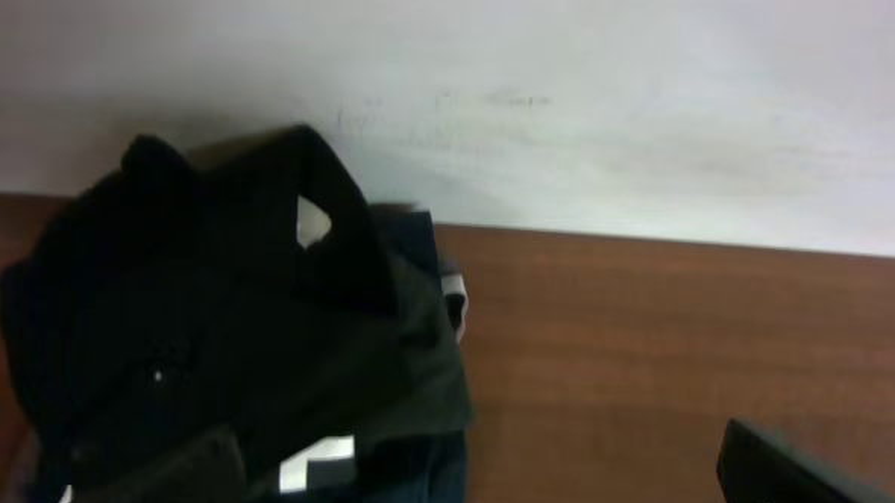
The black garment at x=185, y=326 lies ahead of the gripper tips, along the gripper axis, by 0.156 m.
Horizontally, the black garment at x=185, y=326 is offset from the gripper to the left.
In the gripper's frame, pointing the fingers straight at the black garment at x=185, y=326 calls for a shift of 0.164 m left and 0.072 m down.
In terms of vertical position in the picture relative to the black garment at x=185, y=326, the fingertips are further down.
